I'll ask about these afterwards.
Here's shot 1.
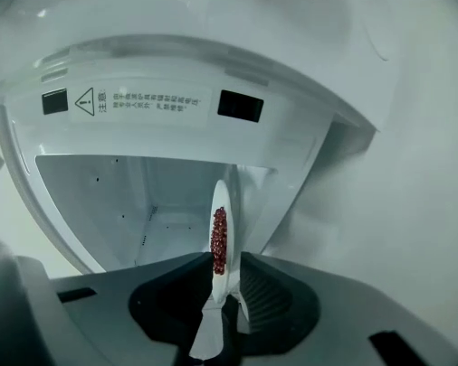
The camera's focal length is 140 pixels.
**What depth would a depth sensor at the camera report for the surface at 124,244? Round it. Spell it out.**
twenty centimetres

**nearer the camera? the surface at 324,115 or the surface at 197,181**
the surface at 324,115

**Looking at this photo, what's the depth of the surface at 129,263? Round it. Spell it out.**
twenty-one centimetres

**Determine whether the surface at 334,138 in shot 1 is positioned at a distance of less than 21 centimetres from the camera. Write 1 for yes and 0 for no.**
1

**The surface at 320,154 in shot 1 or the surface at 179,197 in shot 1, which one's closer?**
the surface at 320,154 in shot 1

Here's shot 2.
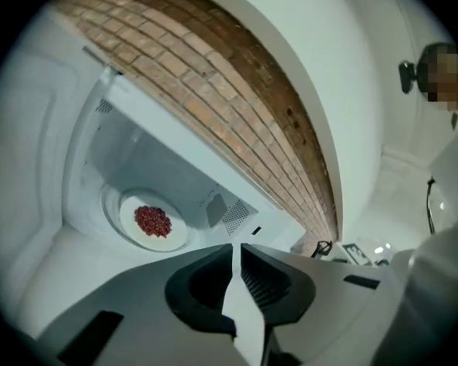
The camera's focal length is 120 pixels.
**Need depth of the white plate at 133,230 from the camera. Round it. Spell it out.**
eighteen centimetres

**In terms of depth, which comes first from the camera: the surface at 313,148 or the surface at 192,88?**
the surface at 192,88

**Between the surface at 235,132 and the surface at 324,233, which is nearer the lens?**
the surface at 235,132

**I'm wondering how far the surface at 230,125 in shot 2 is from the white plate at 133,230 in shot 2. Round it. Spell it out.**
forty-two centimetres

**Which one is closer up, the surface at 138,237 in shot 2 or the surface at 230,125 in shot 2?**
the surface at 138,237 in shot 2

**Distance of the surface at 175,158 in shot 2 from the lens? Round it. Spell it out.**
thirty-three centimetres

